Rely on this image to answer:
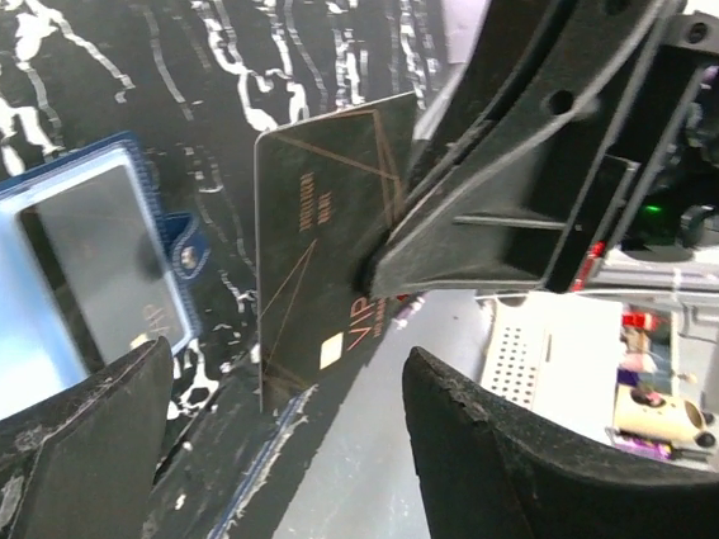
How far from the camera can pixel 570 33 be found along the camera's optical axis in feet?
0.585

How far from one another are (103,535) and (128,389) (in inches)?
1.09

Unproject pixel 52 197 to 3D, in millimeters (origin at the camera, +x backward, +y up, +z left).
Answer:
(-187, 26, 111)

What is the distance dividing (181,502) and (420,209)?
210 mm

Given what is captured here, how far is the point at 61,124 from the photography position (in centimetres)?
20.0

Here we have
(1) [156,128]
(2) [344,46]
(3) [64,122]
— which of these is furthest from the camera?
(2) [344,46]

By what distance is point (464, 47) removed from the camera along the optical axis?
694mm

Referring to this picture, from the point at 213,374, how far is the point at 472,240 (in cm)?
17.0

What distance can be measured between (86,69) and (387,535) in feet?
1.677

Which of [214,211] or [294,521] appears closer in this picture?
[214,211]

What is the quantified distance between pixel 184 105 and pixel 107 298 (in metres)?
0.106

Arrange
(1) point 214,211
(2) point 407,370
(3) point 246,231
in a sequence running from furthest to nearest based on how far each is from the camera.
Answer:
(3) point 246,231 → (1) point 214,211 → (2) point 407,370

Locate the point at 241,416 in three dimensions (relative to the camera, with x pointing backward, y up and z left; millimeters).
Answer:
(-319, -88, 71)

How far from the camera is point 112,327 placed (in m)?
0.213

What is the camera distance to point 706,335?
2.632ft

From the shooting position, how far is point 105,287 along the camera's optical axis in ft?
0.688

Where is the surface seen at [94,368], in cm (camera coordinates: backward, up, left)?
(-20.6, -3.9, 10.5)

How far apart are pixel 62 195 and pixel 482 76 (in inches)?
6.05

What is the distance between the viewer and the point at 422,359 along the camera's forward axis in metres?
0.132

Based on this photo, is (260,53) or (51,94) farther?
(260,53)

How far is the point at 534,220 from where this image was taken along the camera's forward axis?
0.193 metres

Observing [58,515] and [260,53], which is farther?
[260,53]

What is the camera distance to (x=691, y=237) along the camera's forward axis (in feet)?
0.945
